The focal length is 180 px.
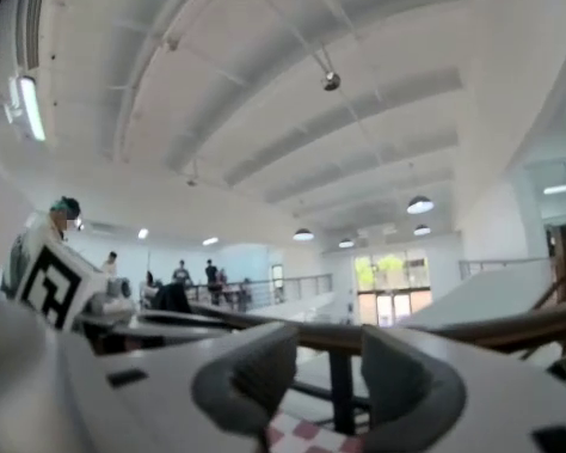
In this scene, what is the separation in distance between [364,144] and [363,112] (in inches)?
36.14

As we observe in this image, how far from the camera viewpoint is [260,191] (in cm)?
569.2

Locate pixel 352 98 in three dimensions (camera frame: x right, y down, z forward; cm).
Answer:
(104.4, -215.4, 250.5)

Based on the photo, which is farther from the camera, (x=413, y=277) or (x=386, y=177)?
(x=413, y=277)

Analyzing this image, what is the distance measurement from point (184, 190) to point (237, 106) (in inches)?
111.66

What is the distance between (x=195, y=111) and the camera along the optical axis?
2.749 metres

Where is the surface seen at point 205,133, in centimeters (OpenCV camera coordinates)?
(-144.4, -167.2, 312.0)

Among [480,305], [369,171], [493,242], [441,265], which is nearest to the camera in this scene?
[480,305]

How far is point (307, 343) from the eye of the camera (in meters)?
0.465

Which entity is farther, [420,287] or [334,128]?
[420,287]

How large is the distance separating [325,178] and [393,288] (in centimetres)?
514.3

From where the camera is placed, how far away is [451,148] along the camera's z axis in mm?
2765

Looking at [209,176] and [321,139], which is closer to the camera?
[321,139]

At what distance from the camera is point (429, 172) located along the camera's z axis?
12.690 ft

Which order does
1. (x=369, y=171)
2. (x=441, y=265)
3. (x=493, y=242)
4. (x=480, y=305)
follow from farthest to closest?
(x=441, y=265) > (x=369, y=171) > (x=493, y=242) > (x=480, y=305)

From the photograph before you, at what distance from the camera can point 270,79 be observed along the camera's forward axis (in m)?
2.030

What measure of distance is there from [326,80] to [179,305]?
80.19 inches

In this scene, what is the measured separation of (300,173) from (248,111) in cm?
229.2

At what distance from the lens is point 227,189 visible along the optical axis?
5107mm

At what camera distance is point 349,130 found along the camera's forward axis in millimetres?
3148

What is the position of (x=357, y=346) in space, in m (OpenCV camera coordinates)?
(0.172, 0.297, 0.362)

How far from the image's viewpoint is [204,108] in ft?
8.867

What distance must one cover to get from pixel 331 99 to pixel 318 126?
64.6cm
